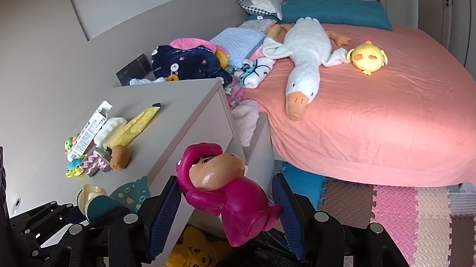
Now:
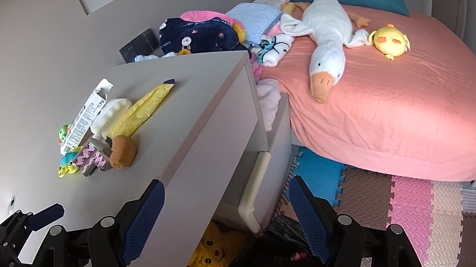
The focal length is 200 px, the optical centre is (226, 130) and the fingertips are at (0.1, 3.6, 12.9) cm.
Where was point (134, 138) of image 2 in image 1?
[129, 148]
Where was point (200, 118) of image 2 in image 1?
[177, 133]
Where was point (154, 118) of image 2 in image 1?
[144, 133]
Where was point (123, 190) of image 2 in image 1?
[119, 185]
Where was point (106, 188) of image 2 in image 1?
[106, 185]
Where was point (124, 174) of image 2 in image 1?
[120, 173]
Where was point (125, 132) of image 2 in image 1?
[121, 143]
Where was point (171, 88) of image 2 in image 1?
[157, 110]
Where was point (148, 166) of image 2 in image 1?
[138, 168]
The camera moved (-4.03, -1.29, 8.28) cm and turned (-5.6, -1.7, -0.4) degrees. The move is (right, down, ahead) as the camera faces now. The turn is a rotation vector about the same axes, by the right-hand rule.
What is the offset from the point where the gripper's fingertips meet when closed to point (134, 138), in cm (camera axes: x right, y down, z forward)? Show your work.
Same point in image 1: (129, 148)
Lens distortion: too large to triangulate
Depth ≈ 27.2 cm
Right of the camera ≈ -13.6 cm
Down from the camera ≈ 1.3 cm
From the fingertips = (right, down, depth) − fingertips = (-13.6, 1.3, 27.2) − (0.1, 3.6, 12.9) = (-13.7, -2.3, 14.3) cm
Would the fingertips close on that exact spot? no
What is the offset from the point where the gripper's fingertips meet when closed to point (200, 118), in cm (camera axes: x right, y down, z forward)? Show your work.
Same point in image 1: (177, 133)
Lens distortion: too large to triangulate
Depth ≈ 26.4 cm
Right of the camera = (x − centre x) × depth / focal length = (200 − 226) × 26.4 / 200 = -3.4 cm
Down from the camera = (y − centre y) × depth / focal length = (118 − 130) × 26.4 / 200 = -1.6 cm
From the fingertips = (right, down, depth) − fingertips = (-3.4, -1.6, 26.4) − (0.1, 3.6, 12.9) = (-3.5, -5.2, 13.5) cm
Would the fingertips close on that exact spot? no
